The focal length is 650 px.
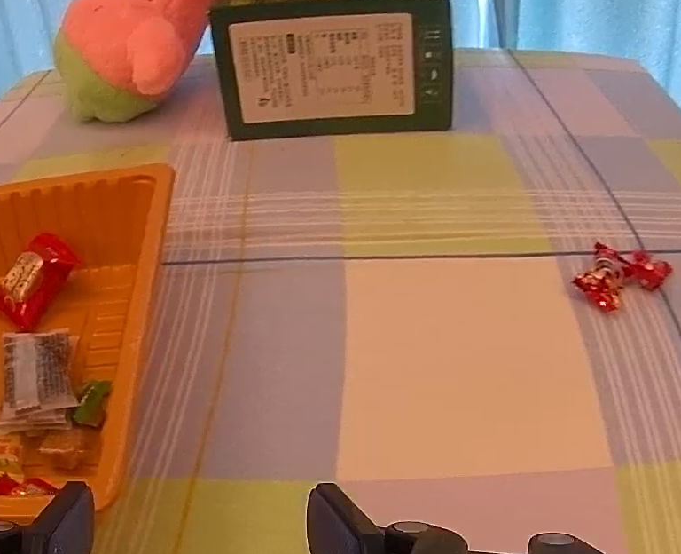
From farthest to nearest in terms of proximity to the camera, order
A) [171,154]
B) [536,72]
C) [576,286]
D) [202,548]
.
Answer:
[536,72] → [171,154] → [576,286] → [202,548]

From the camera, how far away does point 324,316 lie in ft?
1.353

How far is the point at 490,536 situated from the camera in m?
0.293

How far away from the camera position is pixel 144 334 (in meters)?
0.312

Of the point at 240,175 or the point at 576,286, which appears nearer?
the point at 576,286

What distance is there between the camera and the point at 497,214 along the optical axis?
49.1 cm

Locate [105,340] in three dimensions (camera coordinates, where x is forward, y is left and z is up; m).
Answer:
(0.400, 0.148, -0.039)

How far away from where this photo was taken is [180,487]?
0.316 metres

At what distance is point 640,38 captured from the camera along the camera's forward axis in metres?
0.778

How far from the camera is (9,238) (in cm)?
43.8

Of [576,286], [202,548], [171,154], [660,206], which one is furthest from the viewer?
[171,154]

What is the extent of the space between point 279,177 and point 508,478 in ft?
1.039

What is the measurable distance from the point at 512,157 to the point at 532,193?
5.7 centimetres

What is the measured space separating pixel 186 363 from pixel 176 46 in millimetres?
341

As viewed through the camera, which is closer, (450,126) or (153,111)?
(450,126)

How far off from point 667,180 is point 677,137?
3.96 inches

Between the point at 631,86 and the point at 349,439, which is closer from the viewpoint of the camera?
the point at 349,439

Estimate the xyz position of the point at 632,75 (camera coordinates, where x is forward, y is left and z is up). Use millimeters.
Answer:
(723, -360, 243)

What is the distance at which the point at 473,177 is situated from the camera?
532 millimetres

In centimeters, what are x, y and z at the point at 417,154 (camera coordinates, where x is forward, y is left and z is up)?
(56.4, -6.8, 10.5)

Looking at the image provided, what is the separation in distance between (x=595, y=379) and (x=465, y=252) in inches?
5.26

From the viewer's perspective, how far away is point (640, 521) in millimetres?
294

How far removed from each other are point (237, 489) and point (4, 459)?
0.126m
